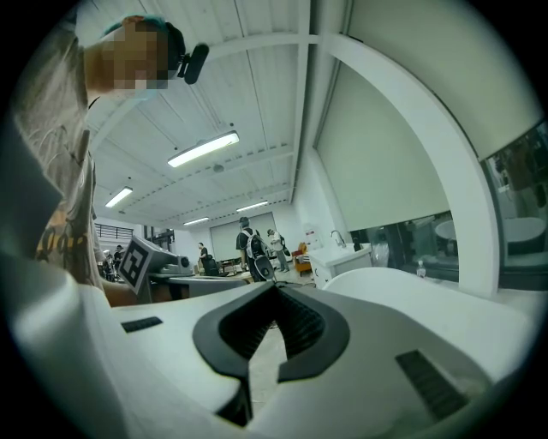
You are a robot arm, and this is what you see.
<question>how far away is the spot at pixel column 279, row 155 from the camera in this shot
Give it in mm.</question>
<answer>Roughly 2425 millimeters.</answer>
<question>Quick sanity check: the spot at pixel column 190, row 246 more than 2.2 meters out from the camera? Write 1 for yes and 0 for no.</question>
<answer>1</answer>
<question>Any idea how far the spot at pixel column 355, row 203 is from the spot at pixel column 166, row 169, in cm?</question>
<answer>Roughly 331.7 centimeters.</answer>
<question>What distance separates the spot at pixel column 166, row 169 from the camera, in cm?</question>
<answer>Roughly 206.1 centimeters.</answer>
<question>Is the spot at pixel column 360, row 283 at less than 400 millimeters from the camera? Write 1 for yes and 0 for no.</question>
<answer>0</answer>
